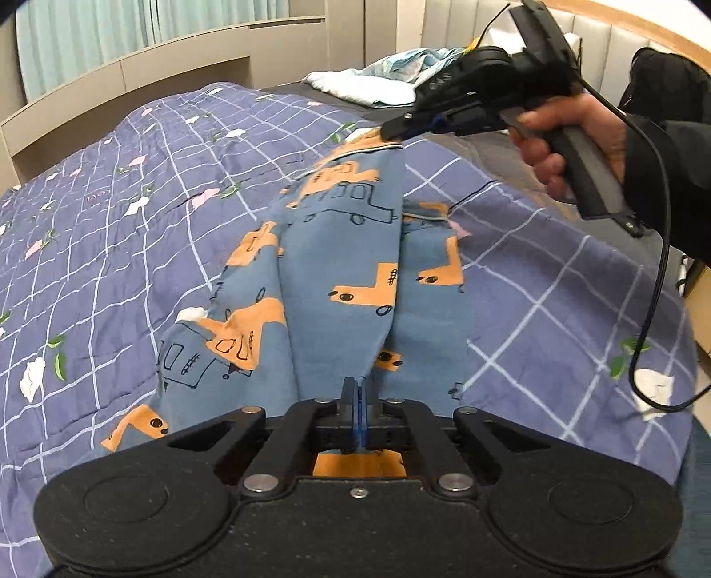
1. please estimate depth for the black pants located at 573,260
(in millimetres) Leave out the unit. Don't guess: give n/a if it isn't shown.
n/a
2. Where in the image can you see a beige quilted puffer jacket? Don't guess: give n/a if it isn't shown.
n/a
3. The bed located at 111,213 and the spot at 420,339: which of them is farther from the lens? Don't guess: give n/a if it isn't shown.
bed located at 111,213
